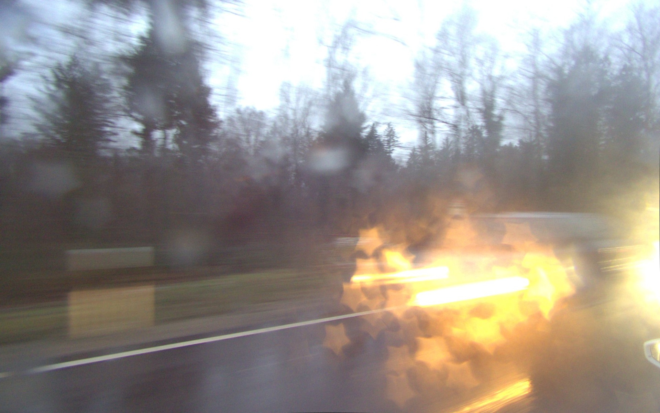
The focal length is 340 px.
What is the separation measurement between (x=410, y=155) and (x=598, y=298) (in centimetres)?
1692

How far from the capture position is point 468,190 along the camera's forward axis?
28602mm

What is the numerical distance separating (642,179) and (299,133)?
31.3 m

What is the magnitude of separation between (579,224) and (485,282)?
1.99 meters

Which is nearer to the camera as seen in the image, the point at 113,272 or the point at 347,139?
the point at 113,272

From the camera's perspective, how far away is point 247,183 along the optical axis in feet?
47.2

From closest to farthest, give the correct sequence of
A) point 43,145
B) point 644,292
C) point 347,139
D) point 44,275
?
1. point 644,292
2. point 44,275
3. point 43,145
4. point 347,139

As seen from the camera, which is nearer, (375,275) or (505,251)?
(505,251)

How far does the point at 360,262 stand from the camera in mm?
12832

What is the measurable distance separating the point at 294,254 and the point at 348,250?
8567 mm

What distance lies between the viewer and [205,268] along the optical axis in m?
9.04

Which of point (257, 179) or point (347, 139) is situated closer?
point (257, 179)

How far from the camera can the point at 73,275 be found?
7551 millimetres

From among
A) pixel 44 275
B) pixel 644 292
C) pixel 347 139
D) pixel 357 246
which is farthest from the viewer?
pixel 347 139

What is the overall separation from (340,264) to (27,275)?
8.22 m

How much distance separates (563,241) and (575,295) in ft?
2.47

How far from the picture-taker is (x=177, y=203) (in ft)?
64.7

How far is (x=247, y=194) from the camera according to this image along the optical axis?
14.4m

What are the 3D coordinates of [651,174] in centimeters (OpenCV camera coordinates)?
(2751, -284, 2921)

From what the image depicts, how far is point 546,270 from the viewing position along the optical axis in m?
4.63

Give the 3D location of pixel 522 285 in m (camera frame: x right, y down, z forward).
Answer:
(2.64, 1.01, 4.70)

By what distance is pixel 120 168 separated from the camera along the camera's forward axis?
61.1 ft

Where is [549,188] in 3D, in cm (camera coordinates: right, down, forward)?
(1424, -129, 2223)
